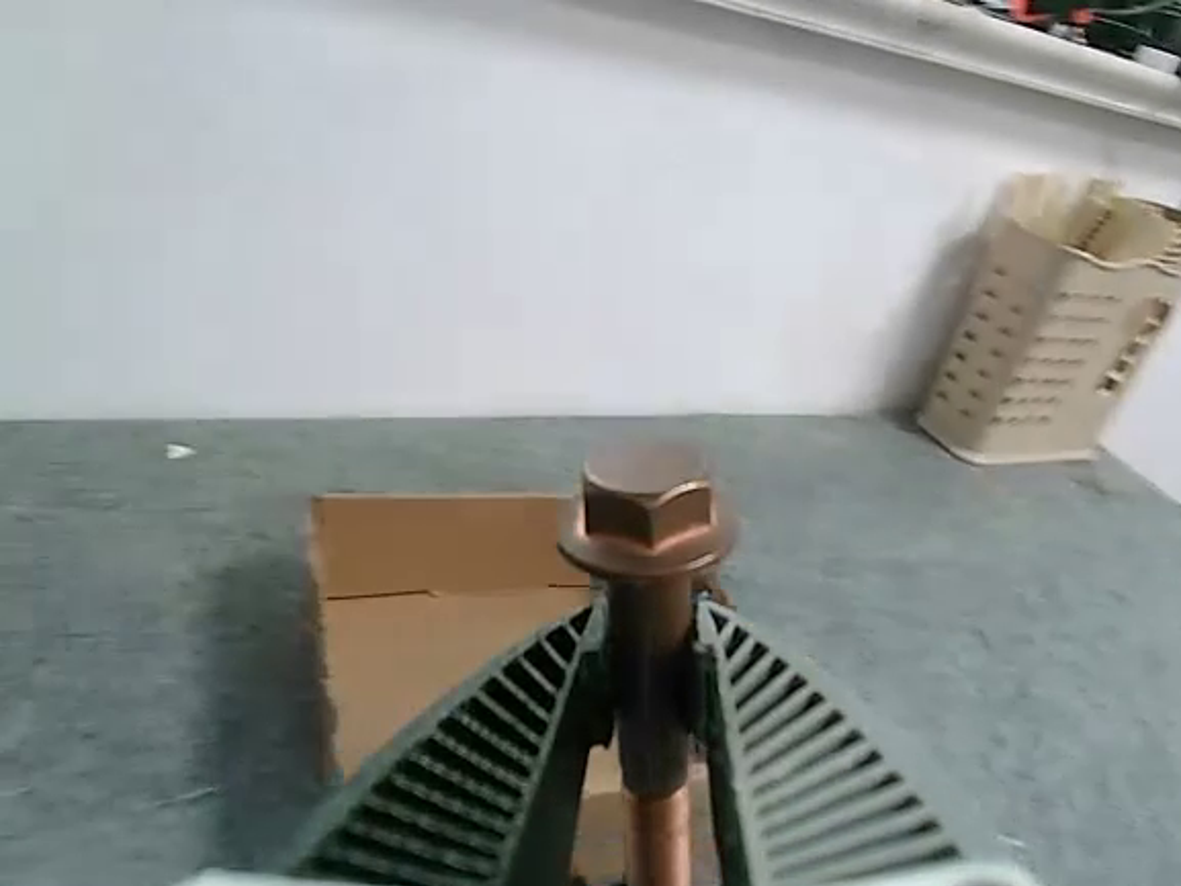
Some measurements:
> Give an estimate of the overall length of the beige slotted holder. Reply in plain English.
21.9 cm.
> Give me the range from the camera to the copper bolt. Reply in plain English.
Estimated at 10.8 cm.
